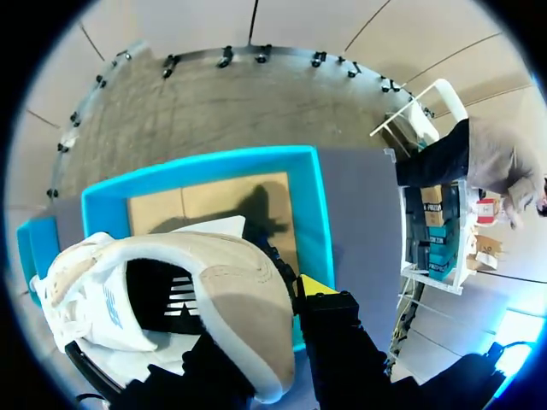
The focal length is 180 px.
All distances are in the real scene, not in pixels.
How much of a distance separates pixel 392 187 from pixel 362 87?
5.023ft

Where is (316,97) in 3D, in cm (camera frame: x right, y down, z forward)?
(24.8, -89.6, 121.9)

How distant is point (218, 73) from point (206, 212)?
4.422ft

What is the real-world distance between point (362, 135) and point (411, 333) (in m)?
2.192

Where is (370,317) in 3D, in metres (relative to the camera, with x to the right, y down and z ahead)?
(0.250, 0.316, 0.419)

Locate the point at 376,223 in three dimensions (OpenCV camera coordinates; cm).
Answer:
(23.1, 3.4, 41.6)

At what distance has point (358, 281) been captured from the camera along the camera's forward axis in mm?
403

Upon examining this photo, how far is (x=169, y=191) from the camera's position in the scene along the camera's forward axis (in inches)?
11.71

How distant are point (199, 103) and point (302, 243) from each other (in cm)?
124.4

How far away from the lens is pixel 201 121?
3.340 feet

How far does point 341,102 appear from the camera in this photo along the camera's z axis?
127.4 centimetres

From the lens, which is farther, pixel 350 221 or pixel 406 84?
pixel 406 84

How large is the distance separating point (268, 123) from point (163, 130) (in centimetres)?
75.6

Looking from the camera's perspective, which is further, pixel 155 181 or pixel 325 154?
pixel 325 154

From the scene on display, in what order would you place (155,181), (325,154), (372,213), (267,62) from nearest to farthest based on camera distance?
(155,181), (325,154), (372,213), (267,62)

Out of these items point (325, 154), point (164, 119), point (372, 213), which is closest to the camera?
point (325, 154)

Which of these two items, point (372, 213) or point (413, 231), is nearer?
point (372, 213)

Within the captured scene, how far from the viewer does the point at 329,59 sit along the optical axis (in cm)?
126.6

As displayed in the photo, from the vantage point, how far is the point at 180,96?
0.969 m

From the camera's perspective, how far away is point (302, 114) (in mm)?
1189

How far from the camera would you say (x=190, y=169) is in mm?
209

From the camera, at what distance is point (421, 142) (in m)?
1.425

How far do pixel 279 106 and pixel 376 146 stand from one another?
0.880 metres
